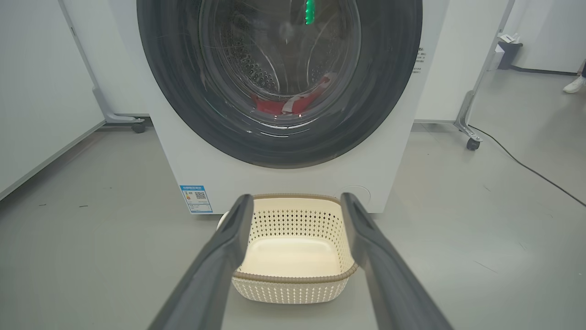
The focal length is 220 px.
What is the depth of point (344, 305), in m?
0.428
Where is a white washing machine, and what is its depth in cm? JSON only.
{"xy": [281, 80], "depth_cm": 46.1}
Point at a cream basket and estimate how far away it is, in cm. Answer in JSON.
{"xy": [295, 269], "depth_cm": 48.7}
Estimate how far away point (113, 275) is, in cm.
49.0
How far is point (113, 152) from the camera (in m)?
0.925
